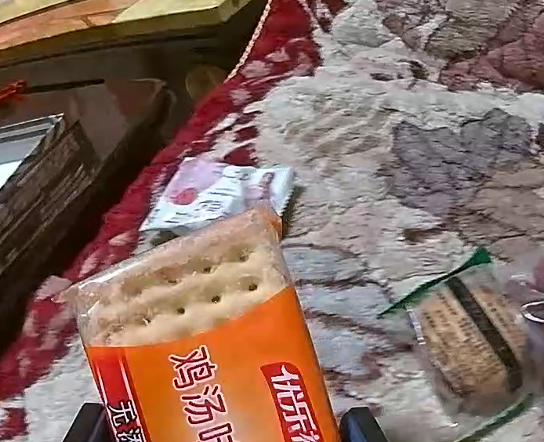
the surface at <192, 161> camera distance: 29 cm
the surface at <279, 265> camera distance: 12 cm
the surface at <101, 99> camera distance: 43 cm
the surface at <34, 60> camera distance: 72 cm
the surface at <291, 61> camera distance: 43 cm
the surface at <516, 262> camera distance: 21 cm
